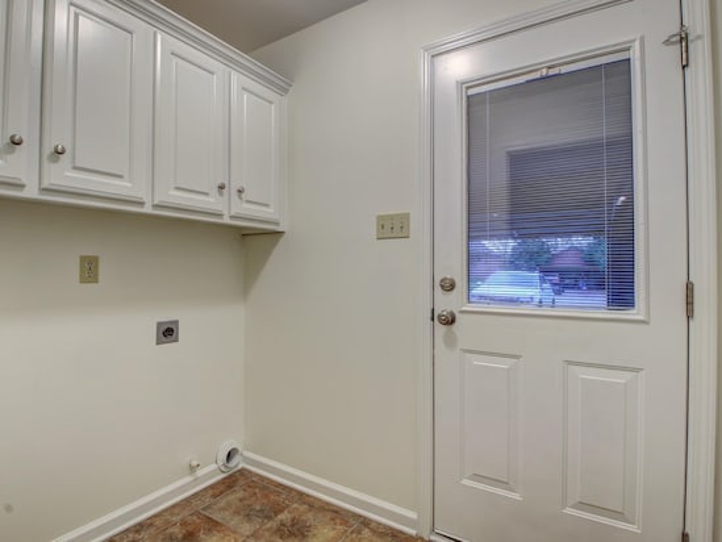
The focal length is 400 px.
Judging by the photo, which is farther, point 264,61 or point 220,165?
point 264,61

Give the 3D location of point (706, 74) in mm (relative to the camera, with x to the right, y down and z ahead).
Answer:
(1033, -589, 1232)

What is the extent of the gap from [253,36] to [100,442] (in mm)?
2114

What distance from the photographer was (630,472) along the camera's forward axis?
1.35 m

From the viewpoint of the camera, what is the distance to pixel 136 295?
176 centimetres

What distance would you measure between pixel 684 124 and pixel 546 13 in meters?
0.61

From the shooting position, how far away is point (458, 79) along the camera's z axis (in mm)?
1628

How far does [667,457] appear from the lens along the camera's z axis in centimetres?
130

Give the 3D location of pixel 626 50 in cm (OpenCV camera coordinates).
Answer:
(88, -73, 136)

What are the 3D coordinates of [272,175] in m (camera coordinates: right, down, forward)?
(-0.45, -0.48, 2.01)

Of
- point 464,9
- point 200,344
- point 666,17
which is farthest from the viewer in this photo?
point 200,344

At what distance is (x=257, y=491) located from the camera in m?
1.99

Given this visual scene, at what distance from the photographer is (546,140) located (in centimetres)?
148

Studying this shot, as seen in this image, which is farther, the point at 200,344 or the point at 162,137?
the point at 200,344

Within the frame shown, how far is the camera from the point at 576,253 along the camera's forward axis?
1430 mm

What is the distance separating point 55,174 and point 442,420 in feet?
5.38

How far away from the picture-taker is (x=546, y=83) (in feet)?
4.88

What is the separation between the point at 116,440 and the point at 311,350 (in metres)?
0.93

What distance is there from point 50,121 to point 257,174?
2.78 feet

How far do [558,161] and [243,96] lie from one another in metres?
1.38

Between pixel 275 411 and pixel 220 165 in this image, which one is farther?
pixel 275 411

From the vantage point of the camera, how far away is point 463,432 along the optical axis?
1.61 m

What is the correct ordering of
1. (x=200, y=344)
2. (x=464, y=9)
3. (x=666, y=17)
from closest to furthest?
(x=666, y=17) < (x=464, y=9) < (x=200, y=344)
